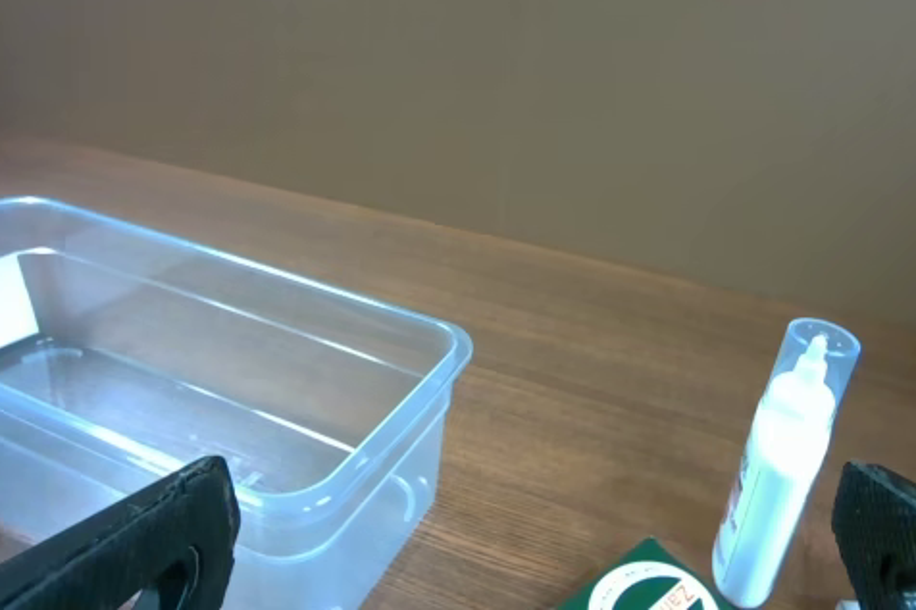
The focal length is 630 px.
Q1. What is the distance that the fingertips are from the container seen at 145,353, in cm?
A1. 40.1

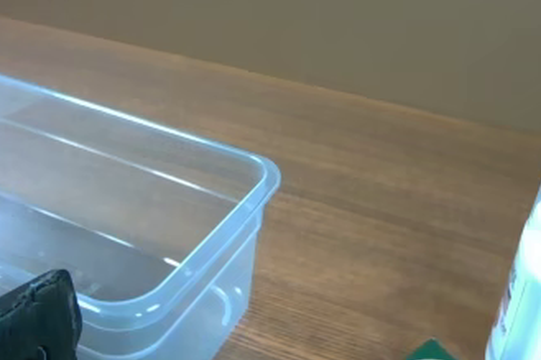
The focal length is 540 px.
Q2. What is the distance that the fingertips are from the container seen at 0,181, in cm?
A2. 40.0

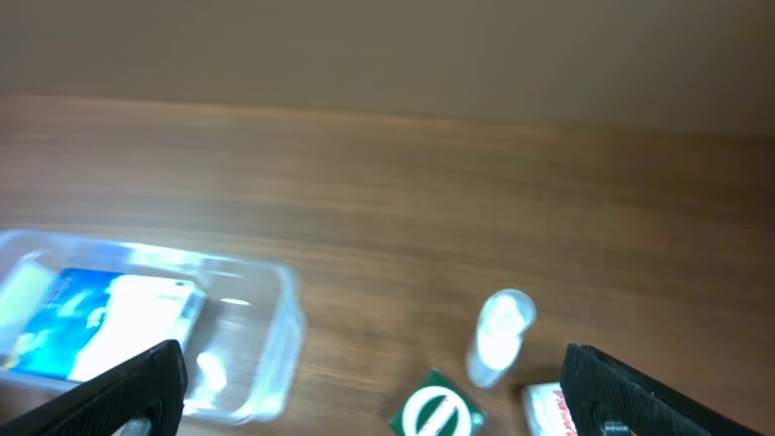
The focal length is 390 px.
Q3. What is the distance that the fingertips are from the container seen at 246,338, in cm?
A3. 36.6

